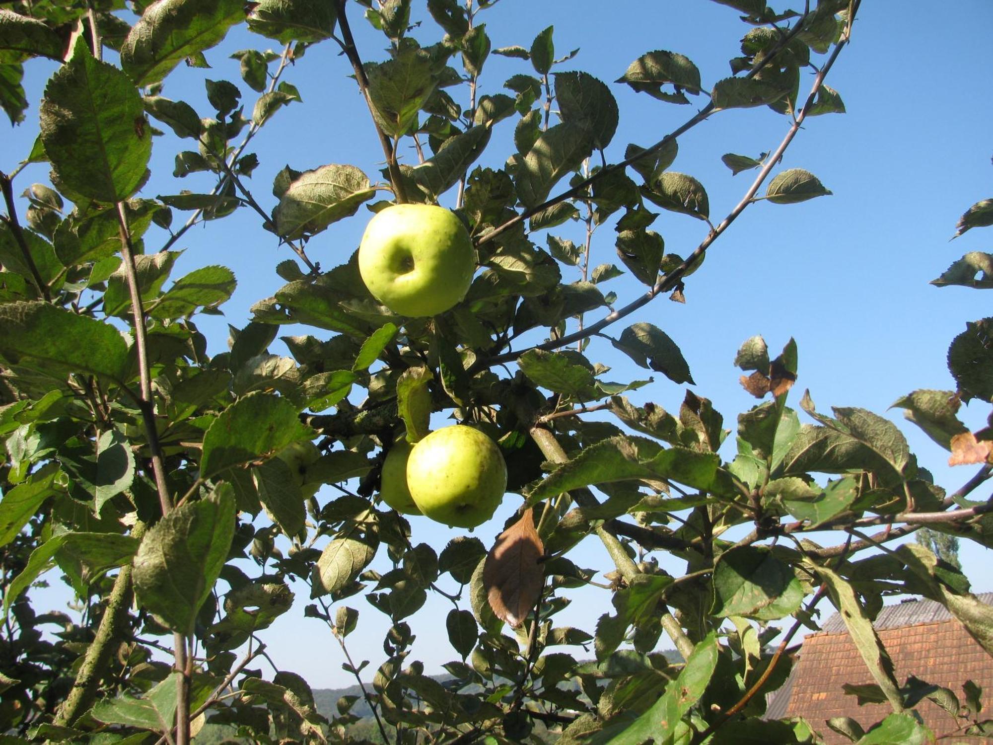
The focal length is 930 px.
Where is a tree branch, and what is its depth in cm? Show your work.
Pixel: (699, 249)
Opposite edges: (472, 368), (845, 43)
Span in pixels = sqrt((845 - 472)**2 + (368 - 43)**2) = 495 px
Physical span ~ 36.2 cm
Depth = focal length * physical span / span in pixels = 930 * 36.2 / 495 = 68.0 cm
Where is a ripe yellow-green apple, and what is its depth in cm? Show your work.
Pixel: (416, 259)
Opposite edges: (364, 232), (467, 286)
Span in pixels = sqrt((467 - 364)**2 + (286 - 232)**2) = 116 px
Physical span ~ 7.4 cm
Depth = focal length * physical span / span in pixels = 930 * 7.4 / 116 = 59.3 cm
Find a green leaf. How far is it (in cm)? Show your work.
Pixel: (627, 466)
Opposite edges: (532, 489), (717, 458)
Span in pixels = sqrt((717 - 532)**2 + (489 - 458)**2) = 188 px
Physical span ~ 9.0 cm
Depth = focal length * physical span / span in pixels = 930 * 9.0 / 188 = 44.5 cm
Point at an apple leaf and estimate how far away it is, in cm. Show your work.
Pixel: (94, 129)
Opposite edges: (76, 41), (114, 200)
Span in pixels = sqrt((114 - 76)**2 + (200 - 41)**2) = 163 px
Physical span ~ 8.3 cm
Depth = focal length * physical span / span in pixels = 930 * 8.3 / 163 = 47.4 cm
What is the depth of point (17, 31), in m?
0.549
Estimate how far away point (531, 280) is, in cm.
62.0
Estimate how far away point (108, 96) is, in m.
0.463
